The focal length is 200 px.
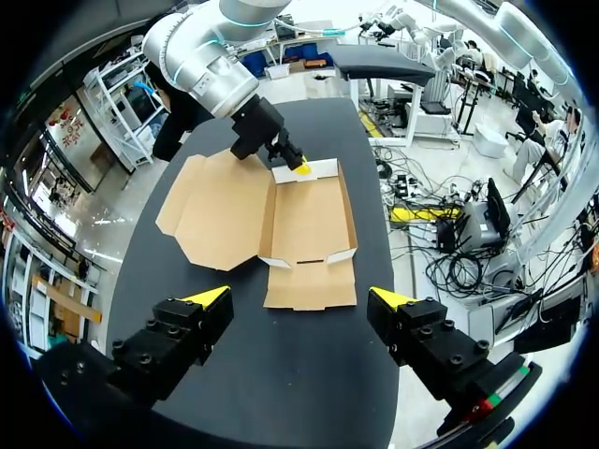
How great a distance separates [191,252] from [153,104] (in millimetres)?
3446

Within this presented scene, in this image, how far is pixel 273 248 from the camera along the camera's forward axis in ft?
1.13

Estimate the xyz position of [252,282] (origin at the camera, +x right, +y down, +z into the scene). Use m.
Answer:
(-0.083, 0.107, 0.315)

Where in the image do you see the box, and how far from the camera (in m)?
[309, 219], 0.362 m

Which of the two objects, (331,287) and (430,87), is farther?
(430,87)

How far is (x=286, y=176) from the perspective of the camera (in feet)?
1.35

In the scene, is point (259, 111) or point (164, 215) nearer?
point (164, 215)

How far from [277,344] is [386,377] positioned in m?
0.17

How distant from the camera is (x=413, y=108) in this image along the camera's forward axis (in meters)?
1.18

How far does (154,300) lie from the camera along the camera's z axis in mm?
318

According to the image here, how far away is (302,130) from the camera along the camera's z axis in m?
0.53

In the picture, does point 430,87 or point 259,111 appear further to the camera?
point 430,87

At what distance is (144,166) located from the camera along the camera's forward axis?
234.4cm

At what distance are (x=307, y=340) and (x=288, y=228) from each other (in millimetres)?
196

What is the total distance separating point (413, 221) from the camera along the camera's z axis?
1069mm

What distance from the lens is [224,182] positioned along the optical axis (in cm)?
33.0

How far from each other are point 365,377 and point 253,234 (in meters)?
0.29

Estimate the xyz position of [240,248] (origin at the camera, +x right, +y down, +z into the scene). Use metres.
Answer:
(-0.095, 0.045, 0.295)
